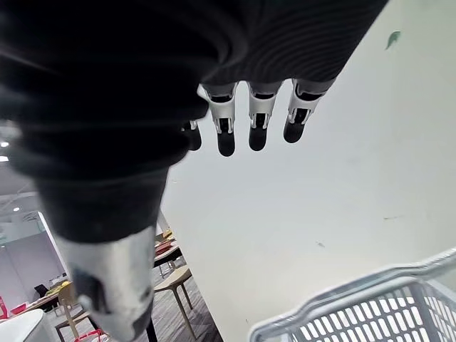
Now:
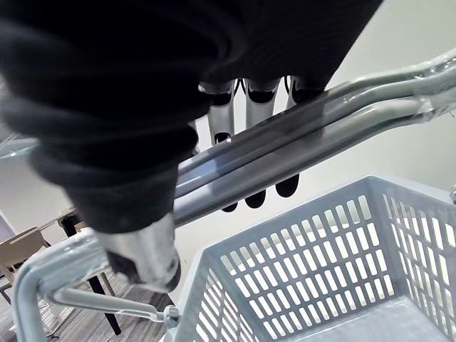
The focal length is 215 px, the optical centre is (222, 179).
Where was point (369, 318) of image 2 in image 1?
out of view
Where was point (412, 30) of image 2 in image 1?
[431, 151]
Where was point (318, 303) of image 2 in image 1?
out of view
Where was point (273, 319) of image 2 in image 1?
out of view
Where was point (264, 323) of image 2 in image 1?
out of view
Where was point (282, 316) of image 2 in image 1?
out of view
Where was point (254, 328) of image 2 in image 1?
out of view
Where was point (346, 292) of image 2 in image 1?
out of view
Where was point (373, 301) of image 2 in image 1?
out of view
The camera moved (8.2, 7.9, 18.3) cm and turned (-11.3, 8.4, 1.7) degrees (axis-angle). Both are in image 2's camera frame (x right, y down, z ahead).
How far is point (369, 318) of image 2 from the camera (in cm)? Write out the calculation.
Same point in image 1: out of view, so can't triangulate
Depth ≈ 28.3 cm
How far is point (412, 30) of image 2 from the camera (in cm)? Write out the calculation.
Same point in image 1: (431, 151)
Lens distortion: too large to triangulate
Depth ≈ 37.7 cm
